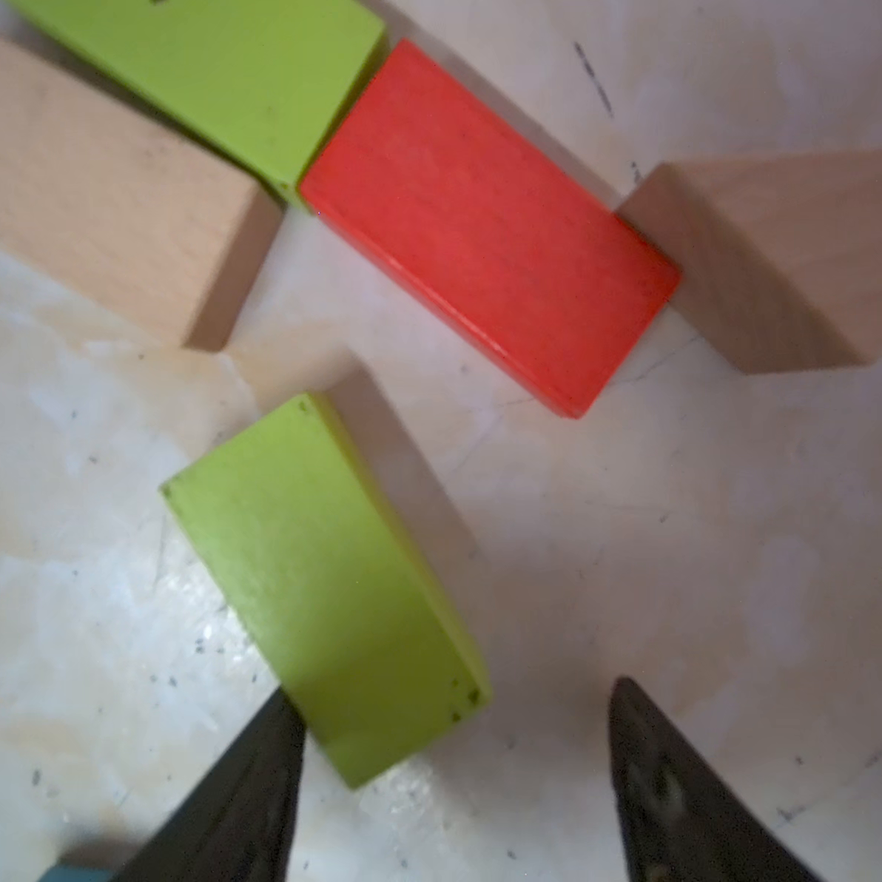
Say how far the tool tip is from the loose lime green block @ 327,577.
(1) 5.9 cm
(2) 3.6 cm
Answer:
(2) 3.6 cm
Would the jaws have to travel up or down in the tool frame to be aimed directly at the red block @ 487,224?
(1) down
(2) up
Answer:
(2) up
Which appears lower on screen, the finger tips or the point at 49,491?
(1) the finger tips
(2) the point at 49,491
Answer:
(1) the finger tips
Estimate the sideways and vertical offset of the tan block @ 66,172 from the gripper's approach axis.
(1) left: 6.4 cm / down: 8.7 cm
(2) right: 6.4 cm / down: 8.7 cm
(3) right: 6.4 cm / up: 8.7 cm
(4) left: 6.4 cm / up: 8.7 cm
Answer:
(4) left: 6.4 cm / up: 8.7 cm
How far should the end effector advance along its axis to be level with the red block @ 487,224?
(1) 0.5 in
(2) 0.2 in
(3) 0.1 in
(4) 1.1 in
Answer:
(4) 1.1 in
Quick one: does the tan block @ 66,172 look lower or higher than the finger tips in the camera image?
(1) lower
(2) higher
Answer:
(2) higher
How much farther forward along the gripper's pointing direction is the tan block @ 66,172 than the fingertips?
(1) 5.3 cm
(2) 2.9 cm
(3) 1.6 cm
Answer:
(2) 2.9 cm
